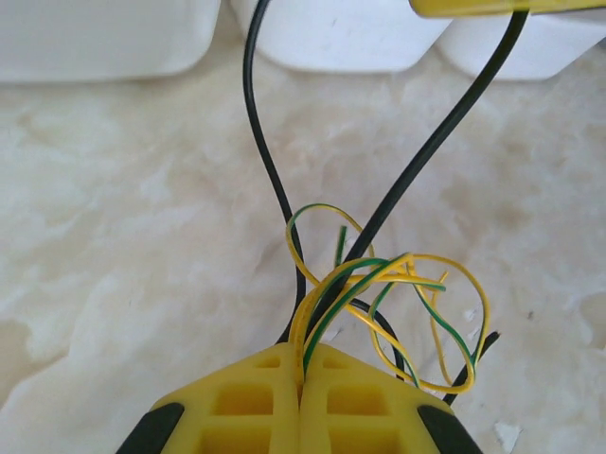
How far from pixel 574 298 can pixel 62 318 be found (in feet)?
0.894

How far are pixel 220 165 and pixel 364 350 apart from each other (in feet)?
0.378

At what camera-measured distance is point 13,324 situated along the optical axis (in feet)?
0.439

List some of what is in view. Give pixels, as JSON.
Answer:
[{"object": "yellow cable", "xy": [443, 322]}, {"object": "black cable", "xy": [417, 171]}]

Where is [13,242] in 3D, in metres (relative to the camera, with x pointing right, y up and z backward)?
(-0.112, -0.005, -0.146)

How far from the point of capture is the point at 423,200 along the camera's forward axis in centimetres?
22.4

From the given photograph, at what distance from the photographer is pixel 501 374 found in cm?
18.6

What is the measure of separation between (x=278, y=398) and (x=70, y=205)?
138mm

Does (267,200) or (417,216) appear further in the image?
(417,216)

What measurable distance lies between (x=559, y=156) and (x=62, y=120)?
1.114 feet

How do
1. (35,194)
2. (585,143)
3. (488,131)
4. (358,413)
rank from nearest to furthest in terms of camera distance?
(358,413) < (35,194) < (488,131) < (585,143)

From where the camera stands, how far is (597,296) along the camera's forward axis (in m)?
0.232

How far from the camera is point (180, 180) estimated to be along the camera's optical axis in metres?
0.181

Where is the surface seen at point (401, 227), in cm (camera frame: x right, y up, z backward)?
(5.9, 0.1, -21.0)

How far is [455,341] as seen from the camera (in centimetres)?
18.6

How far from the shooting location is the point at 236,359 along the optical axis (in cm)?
15.2

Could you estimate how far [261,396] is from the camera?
0.072 m

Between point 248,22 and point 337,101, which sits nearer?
point 248,22
